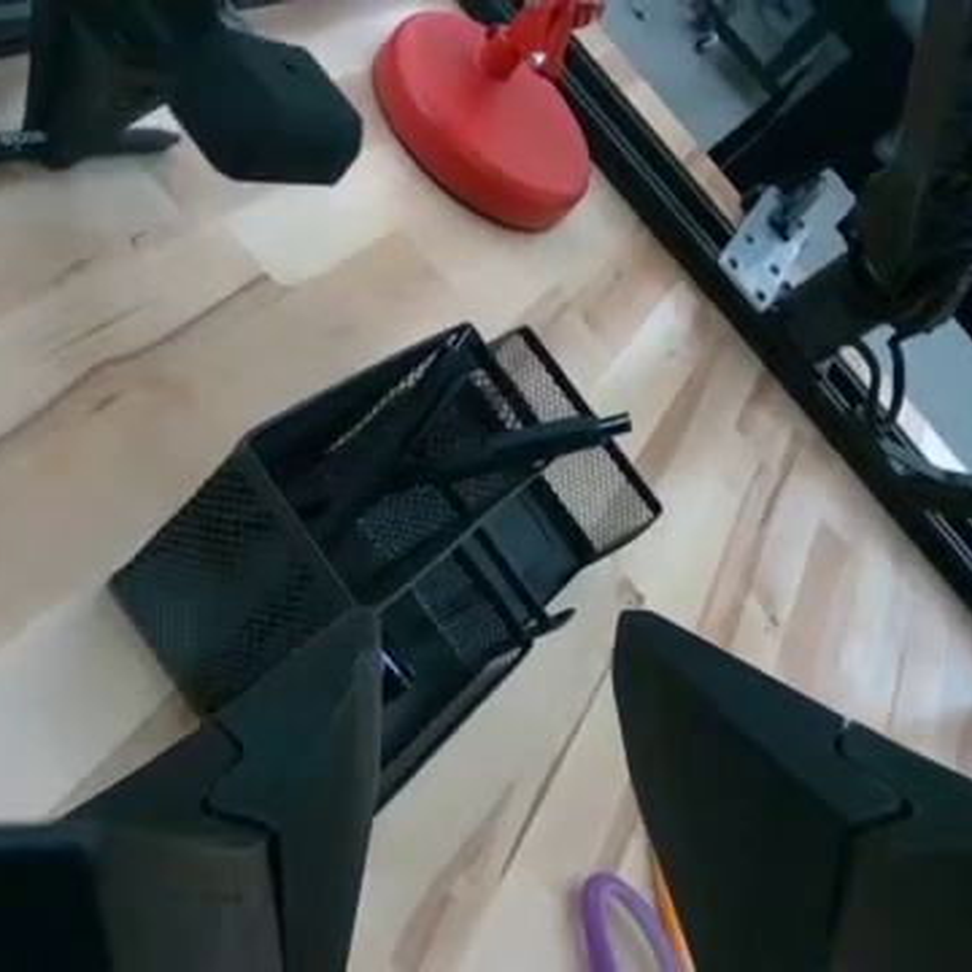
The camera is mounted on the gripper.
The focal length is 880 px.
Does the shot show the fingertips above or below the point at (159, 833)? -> above
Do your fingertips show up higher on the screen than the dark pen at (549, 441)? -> no
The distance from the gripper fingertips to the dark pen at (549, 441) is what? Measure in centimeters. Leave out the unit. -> 17.3
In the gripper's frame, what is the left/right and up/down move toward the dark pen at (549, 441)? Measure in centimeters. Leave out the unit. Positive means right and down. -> (2.9, 2.3)
